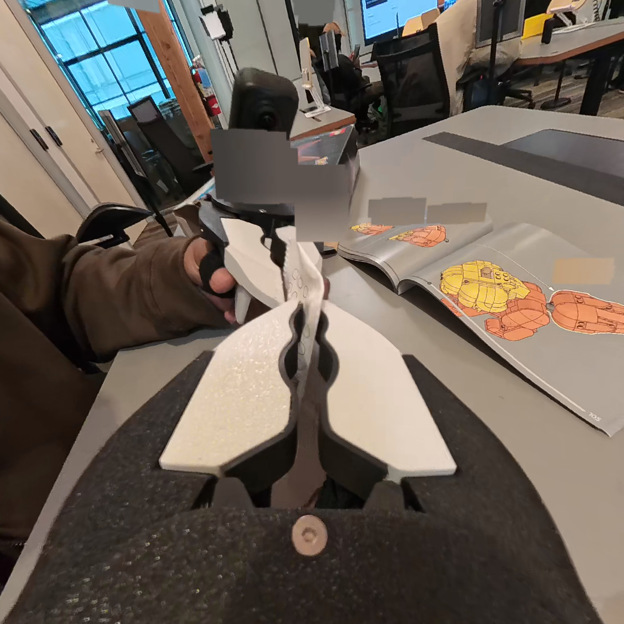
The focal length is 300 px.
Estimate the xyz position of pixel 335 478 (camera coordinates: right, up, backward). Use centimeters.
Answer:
(0.6, -4.2, -7.5)

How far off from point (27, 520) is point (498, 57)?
2.618m

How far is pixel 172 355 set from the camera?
32.7cm

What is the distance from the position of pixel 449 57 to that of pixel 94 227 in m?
2.265

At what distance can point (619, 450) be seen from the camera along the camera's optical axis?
0.159 m

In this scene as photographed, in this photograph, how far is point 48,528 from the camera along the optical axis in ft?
0.689

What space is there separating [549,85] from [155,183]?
5206mm

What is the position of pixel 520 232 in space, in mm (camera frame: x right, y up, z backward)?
(187, 70, -278)

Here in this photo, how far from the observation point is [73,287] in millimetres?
343

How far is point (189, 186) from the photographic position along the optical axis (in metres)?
2.100

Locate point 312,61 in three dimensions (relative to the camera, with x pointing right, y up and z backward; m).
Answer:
(0.003, 2.860, -3.601)

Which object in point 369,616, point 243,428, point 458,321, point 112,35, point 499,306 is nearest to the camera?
point 369,616

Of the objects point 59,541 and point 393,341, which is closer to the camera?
point 59,541

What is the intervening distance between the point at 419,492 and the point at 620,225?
37.5cm

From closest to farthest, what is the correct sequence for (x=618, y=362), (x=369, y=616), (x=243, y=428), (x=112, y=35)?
(x=369, y=616) < (x=243, y=428) < (x=618, y=362) < (x=112, y=35)

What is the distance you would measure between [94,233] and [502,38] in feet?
7.071

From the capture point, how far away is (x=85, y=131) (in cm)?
335.4

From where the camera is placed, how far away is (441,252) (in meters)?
0.307

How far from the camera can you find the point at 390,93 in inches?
83.04

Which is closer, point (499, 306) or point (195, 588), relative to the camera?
point (195, 588)

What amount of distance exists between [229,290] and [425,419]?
17.9cm

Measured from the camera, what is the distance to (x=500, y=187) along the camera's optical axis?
414 mm
